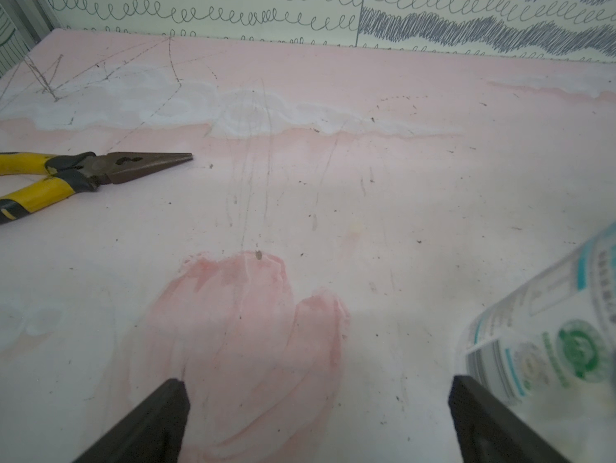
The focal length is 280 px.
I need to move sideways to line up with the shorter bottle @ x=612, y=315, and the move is 7.8 centimeters right.
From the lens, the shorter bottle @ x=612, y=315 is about 7.3 centimeters away.
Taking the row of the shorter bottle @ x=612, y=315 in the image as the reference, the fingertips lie below it.
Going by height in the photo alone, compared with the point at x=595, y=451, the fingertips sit higher.
